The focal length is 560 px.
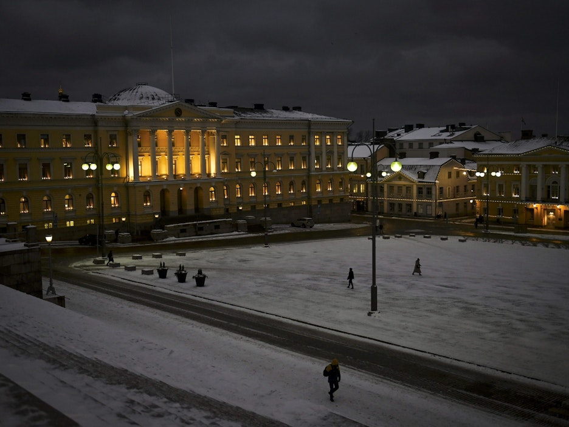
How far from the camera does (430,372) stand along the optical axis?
22269 millimetres

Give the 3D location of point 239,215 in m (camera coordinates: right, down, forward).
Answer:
(-6.23, 0.21, 78.59)

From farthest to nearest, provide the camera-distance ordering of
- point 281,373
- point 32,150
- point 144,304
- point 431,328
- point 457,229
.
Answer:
point 457,229, point 32,150, point 144,304, point 431,328, point 281,373

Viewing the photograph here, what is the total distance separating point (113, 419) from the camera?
14.1 metres

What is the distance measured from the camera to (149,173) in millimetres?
70837

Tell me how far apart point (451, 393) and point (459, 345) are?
574cm

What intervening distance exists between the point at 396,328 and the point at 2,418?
758 inches

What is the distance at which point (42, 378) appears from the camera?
16208 millimetres

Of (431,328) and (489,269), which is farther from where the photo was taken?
(489,269)

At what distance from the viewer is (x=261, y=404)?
17402mm

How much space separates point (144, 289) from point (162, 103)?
37.9 meters

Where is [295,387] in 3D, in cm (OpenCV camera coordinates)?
(38, 625, 2033)

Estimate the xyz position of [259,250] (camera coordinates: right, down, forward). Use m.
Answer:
(-2.50, 3.70, 55.92)

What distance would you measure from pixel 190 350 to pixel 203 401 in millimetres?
6384

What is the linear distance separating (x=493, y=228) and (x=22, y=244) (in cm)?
6209

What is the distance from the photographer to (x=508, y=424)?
17636mm

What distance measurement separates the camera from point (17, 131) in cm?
5999

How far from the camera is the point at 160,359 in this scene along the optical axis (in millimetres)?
19896

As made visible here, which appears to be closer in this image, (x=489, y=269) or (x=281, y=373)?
(x=281, y=373)

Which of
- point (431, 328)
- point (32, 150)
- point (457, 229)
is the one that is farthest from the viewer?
point (457, 229)

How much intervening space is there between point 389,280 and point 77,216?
39535 millimetres

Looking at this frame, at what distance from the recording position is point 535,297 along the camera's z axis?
34.7 m

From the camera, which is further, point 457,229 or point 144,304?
point 457,229
